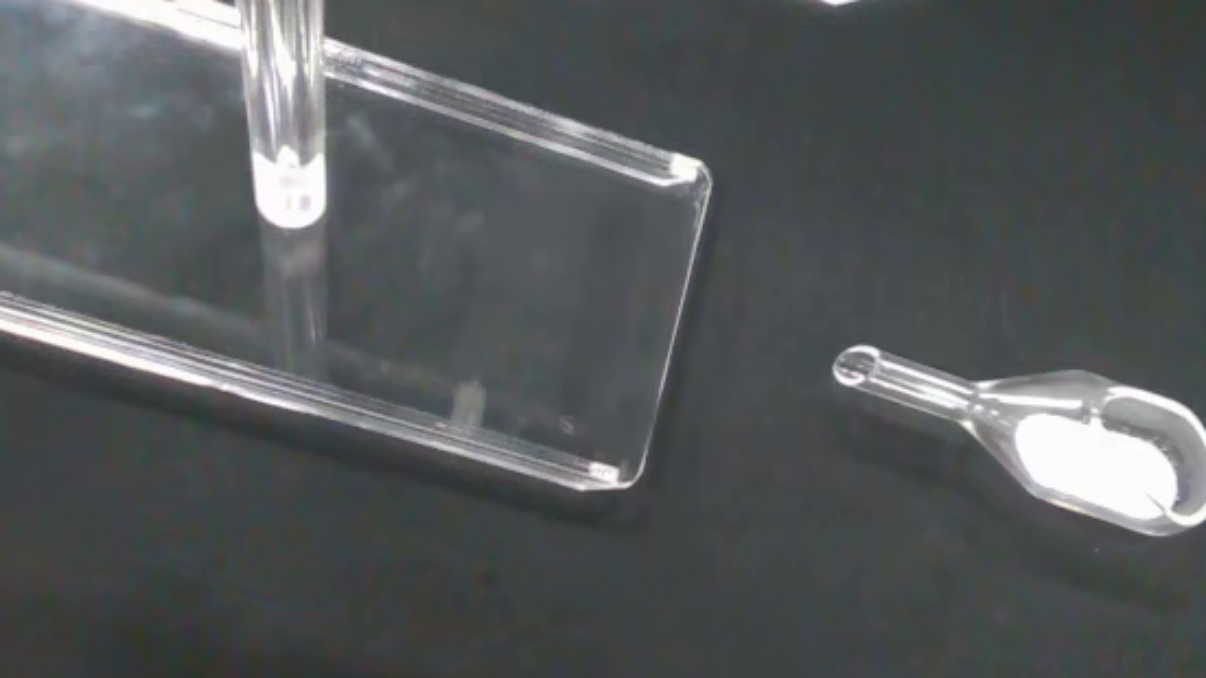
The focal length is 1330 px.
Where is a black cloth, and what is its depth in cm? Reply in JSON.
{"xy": [839, 674], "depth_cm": 32.2}
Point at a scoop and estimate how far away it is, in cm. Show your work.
Pixel: (1121, 456)
Endpoints: (1011, 476), (1045, 374)
Apparent size = √((1045 - 1011)² + (476 - 374)²) = 108 px
Physical size ≈ 2.8 cm
Depth = focal length × physical size / apparent size = 1330 × 2.8 / 108 = 34.5 cm
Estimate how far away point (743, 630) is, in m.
0.320
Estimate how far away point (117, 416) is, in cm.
30.1
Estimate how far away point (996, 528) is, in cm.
34.8
